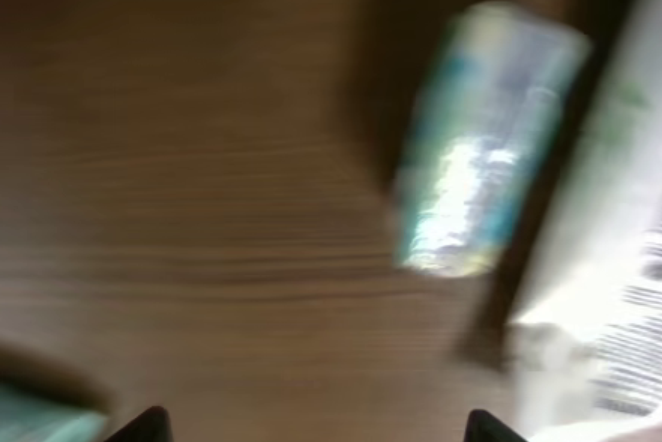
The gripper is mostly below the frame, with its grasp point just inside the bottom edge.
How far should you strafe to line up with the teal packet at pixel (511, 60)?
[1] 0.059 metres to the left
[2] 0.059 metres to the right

2

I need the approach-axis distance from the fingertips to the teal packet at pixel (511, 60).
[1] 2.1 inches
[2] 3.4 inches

2

